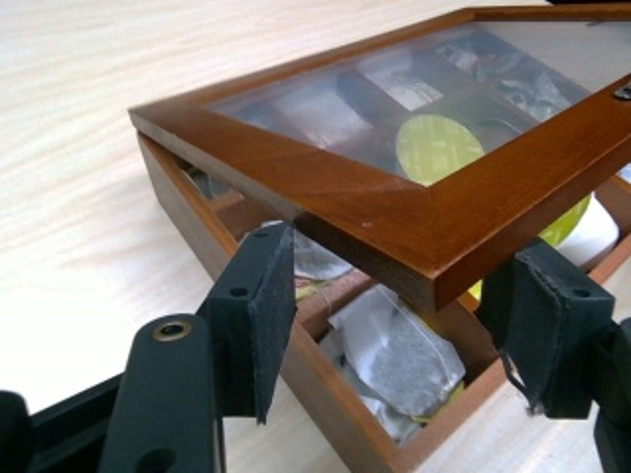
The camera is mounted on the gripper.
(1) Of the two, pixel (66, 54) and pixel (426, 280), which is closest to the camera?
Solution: Pixel (426, 280) is the nearer one.
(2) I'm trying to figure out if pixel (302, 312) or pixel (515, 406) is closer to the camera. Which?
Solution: That would be pixel (302, 312).
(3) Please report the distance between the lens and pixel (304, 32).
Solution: Its depth is about 40 cm.
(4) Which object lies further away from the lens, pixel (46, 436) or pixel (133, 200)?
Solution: Pixel (133, 200), it's more distant.
